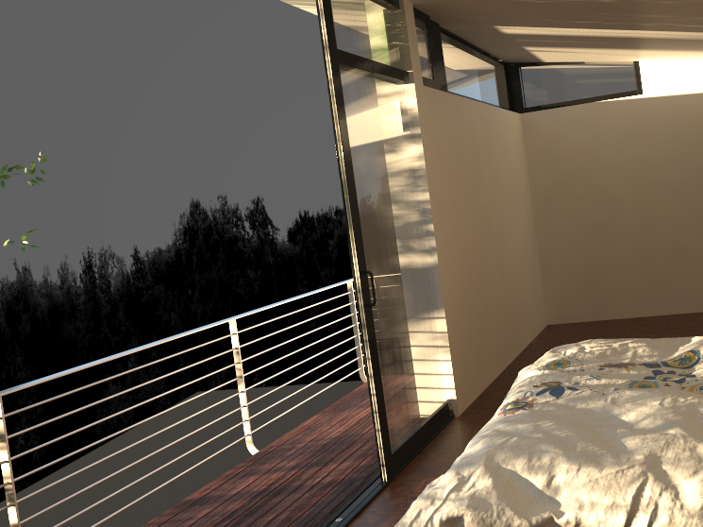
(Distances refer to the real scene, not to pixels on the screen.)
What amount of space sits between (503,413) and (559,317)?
5158mm

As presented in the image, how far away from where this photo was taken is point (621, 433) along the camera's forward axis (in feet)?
7.27

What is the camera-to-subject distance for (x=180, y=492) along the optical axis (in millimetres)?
28915

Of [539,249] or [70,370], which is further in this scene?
[539,249]

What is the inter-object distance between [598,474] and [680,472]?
0.20 meters

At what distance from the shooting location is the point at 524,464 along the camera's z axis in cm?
217

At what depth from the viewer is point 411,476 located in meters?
4.01

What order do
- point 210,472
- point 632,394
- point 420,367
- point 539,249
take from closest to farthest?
point 632,394 → point 420,367 → point 539,249 → point 210,472

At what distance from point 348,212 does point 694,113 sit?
14.4ft

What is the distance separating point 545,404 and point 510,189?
437 centimetres

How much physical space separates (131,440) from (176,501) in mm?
8590

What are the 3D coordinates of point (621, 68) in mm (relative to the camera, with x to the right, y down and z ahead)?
(2414, -1748, 7192)

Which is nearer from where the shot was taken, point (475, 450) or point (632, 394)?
point (475, 450)

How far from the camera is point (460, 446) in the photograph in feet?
14.3

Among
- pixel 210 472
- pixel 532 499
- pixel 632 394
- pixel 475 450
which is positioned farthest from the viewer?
pixel 210 472

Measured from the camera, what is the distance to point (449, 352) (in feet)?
16.1

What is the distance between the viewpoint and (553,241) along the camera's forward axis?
297 inches

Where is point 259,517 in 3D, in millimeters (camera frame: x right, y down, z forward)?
(-397, 1106, 3795)

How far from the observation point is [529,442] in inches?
87.8

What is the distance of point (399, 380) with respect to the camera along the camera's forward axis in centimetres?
423

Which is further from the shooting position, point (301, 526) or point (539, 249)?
point (539, 249)

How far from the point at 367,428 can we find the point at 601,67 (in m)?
4.16

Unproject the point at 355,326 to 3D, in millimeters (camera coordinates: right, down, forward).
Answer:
(33, 474, 6404)
